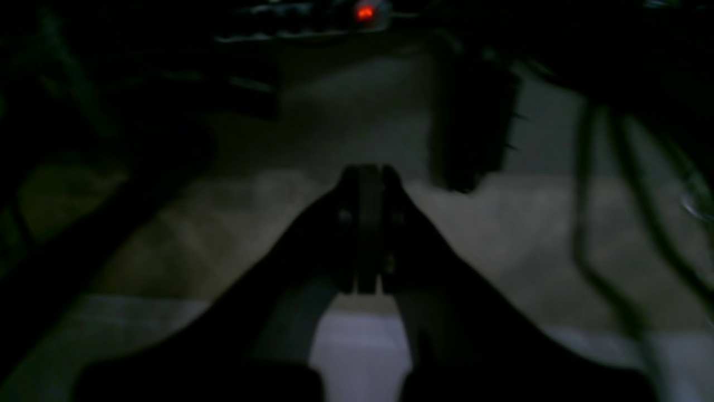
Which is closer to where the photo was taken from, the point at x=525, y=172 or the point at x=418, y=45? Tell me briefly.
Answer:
The point at x=418, y=45, I think.
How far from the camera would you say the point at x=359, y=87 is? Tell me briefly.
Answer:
It's about 64.0 cm away.
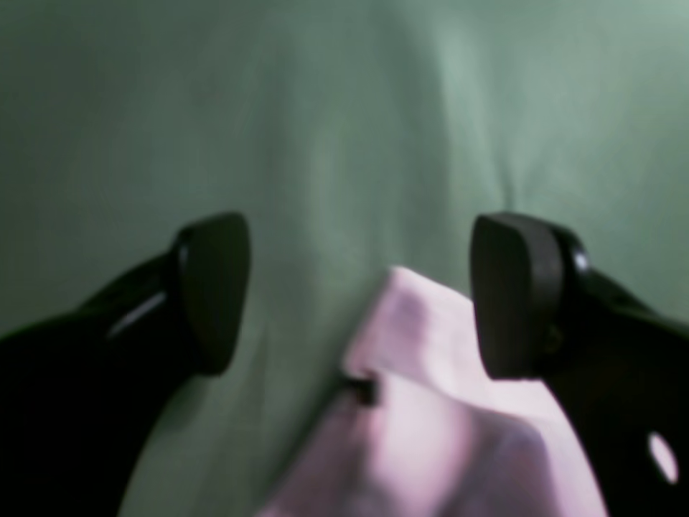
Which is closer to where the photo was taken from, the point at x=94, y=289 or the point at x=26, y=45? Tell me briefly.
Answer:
The point at x=94, y=289, I think.
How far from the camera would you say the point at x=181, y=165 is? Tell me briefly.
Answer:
It's about 16.3 cm away.
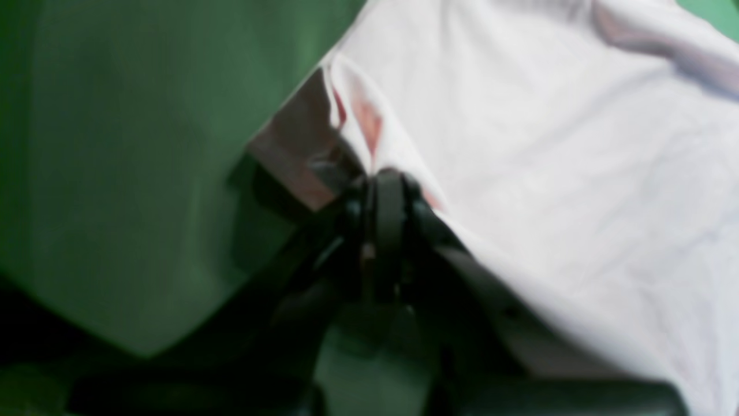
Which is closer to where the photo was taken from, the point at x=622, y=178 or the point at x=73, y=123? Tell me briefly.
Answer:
The point at x=73, y=123, I think.
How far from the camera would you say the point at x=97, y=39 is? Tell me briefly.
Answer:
It's about 16.3 cm away.
